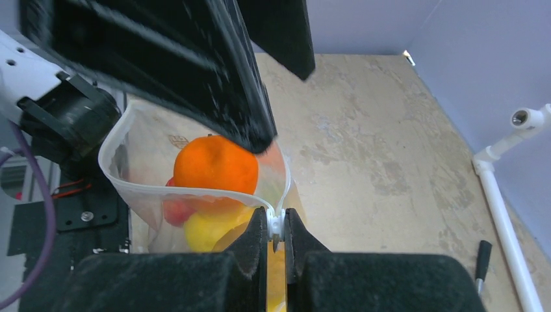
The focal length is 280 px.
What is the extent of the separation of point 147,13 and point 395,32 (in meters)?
0.812

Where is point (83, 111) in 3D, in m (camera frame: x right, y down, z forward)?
(-0.216, -0.053, 0.306)

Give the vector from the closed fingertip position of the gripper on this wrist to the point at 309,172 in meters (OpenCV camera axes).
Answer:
(0.053, -0.003, 0.356)

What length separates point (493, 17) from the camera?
1.965ft

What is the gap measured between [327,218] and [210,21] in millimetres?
414

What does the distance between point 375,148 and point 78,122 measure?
1.626 ft

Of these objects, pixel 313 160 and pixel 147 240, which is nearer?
pixel 147 240

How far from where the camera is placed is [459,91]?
68.7 centimetres

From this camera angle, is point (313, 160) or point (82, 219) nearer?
point (82, 219)

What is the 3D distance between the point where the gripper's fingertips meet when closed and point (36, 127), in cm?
29.2

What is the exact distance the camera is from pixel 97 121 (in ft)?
1.044

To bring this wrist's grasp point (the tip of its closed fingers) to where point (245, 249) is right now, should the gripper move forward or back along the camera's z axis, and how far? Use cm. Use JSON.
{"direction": "back", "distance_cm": 6.6}

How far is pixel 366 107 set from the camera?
63.6 cm

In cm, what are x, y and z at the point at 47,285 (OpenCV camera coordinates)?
(-27.0, 14.5, 32.2)

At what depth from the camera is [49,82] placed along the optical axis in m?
0.292

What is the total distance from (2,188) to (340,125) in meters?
0.547

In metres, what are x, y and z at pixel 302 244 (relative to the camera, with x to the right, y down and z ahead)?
(0.007, 0.026, 0.086)

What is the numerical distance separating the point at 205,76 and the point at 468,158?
2.269ft

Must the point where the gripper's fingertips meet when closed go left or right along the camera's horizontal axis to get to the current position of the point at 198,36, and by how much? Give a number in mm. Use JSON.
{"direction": "left", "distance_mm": 25}

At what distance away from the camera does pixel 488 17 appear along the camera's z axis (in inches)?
23.86

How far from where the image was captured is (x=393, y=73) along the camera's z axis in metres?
0.736

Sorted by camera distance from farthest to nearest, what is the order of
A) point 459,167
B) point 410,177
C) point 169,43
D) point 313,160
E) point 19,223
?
point 459,167 → point 410,177 → point 313,160 → point 19,223 → point 169,43

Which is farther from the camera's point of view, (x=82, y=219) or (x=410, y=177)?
(x=410, y=177)

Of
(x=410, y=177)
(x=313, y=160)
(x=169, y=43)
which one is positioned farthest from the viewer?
(x=410, y=177)

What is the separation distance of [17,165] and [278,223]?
45.5cm

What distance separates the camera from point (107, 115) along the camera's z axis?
12.91 inches

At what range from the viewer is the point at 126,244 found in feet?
1.214
